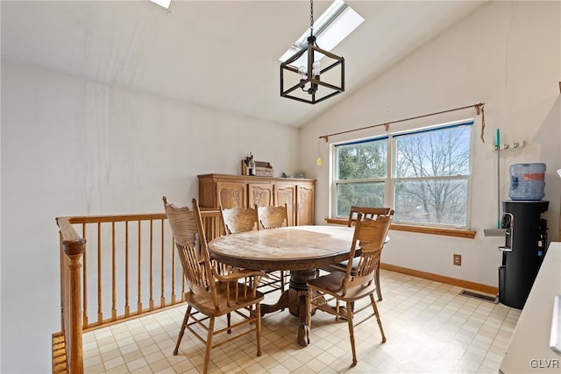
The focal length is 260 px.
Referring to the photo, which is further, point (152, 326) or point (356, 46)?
point (356, 46)

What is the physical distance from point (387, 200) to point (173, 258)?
3.07 metres

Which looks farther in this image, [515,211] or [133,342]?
[515,211]

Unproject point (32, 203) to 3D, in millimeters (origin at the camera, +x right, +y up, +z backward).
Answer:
(-2560, -172, -2668)

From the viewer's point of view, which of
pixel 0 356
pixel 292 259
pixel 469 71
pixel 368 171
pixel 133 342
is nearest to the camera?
pixel 292 259

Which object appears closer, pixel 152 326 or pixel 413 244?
pixel 152 326

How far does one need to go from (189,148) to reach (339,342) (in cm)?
311

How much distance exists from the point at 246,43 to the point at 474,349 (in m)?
3.56

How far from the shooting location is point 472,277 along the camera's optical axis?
3.07m

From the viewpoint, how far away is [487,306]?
2.60 m

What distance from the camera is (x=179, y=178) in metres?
3.71

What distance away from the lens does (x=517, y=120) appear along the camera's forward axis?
2775 millimetres

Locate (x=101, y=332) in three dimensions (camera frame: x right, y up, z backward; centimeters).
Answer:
(-149, -121, -215)

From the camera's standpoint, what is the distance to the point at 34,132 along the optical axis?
8.80ft

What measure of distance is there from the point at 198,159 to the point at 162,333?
2.40 meters

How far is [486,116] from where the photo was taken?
2.98m

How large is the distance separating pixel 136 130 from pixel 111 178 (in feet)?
2.22

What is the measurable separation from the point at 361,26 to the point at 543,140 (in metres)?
2.28

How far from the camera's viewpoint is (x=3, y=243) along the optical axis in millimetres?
2518

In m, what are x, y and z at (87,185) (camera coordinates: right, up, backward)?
(-2.23, 0.02, -2.98)

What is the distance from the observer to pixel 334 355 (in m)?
1.86

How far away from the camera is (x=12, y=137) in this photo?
2570 millimetres

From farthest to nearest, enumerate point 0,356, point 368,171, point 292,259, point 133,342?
point 368,171 → point 0,356 → point 133,342 → point 292,259
